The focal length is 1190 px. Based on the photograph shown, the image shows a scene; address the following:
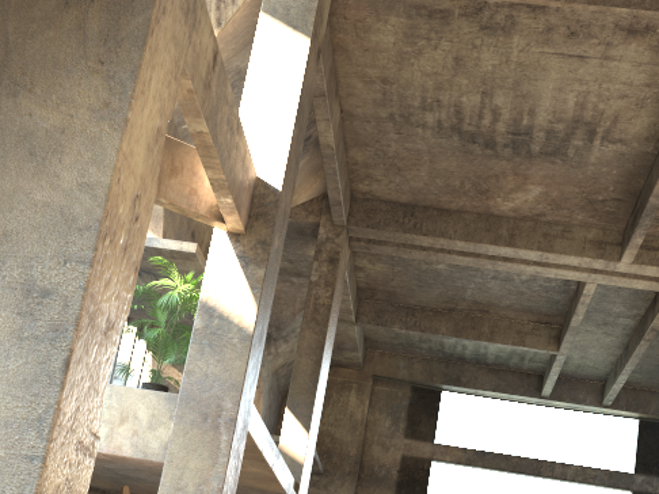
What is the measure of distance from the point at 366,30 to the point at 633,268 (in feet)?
23.0

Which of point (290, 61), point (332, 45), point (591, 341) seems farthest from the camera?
point (591, 341)

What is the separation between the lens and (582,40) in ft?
47.8

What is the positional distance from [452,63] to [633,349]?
10.4 m

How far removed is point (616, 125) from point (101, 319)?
12.6m

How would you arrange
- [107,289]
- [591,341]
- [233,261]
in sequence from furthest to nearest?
[591,341] > [233,261] > [107,289]

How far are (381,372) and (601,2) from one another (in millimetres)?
16692

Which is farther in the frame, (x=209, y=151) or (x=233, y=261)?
(x=233, y=261)

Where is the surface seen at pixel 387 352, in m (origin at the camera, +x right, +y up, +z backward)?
(1.39, -2.54, -28.65)

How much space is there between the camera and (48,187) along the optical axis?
4842 millimetres

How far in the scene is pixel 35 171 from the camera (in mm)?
4874

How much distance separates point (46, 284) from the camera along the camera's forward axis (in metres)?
4.69

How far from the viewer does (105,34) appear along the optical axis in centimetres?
509

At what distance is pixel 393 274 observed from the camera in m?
23.5

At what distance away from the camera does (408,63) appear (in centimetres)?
1576

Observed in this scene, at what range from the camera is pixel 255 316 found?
38.8ft

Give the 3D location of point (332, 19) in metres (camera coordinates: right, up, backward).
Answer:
(0.04, 2.83, -15.10)

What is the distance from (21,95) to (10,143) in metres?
0.22

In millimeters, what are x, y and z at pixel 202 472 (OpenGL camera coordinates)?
(-1214, -2162, -11293)

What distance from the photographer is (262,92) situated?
12.7 m

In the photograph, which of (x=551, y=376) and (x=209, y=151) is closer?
(x=209, y=151)

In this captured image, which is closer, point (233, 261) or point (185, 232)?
point (233, 261)

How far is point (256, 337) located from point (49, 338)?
24.2 ft
